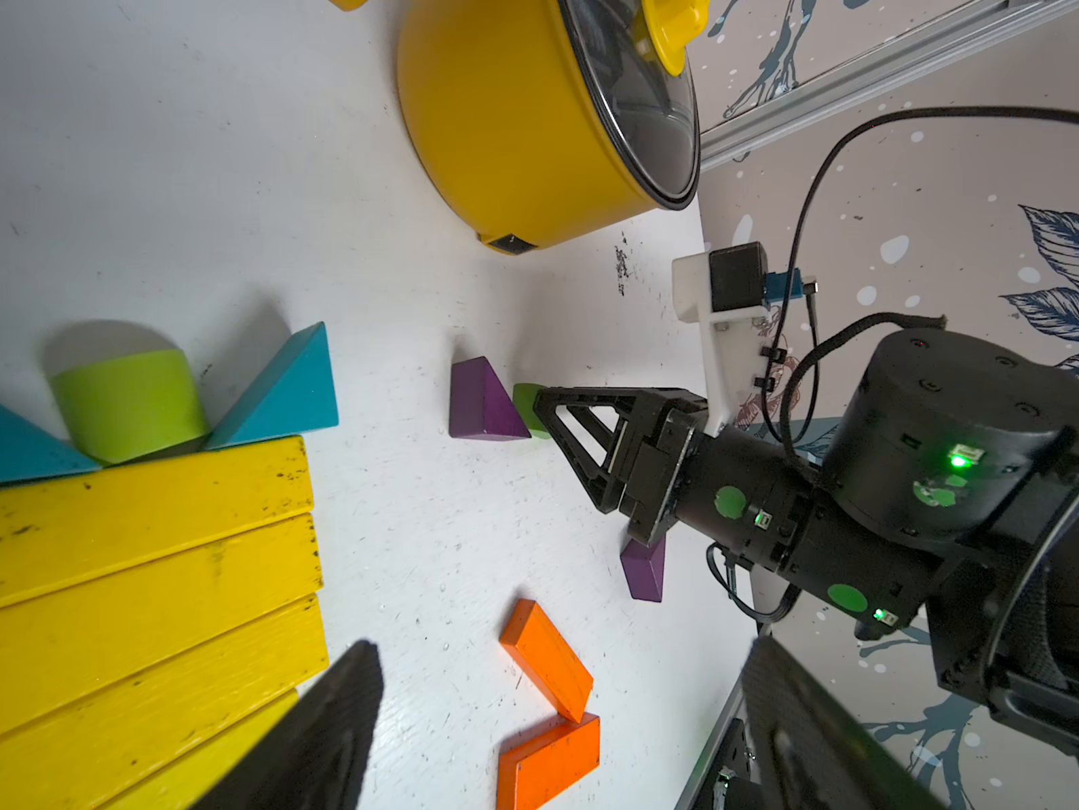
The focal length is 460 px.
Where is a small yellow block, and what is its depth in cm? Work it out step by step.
Pixel: (83, 753)
Edges: (130, 676), (167, 764)
Size in pixels = sqrt((167 - 130)^2 + (764 - 676)^2) = 95 px
Physical size ≈ 2.9 cm
Distance = focal length * physical size / size in pixels = 460 * 2.9 / 95 = 14.0 cm
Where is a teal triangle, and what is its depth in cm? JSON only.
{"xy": [286, 402], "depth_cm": 17.1}
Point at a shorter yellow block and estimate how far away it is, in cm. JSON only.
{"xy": [178, 785], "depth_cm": 14.5}
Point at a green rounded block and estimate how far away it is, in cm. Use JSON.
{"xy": [127, 402], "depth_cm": 14.5}
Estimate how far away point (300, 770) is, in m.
0.067
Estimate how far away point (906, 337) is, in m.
0.178
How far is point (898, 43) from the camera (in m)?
0.587
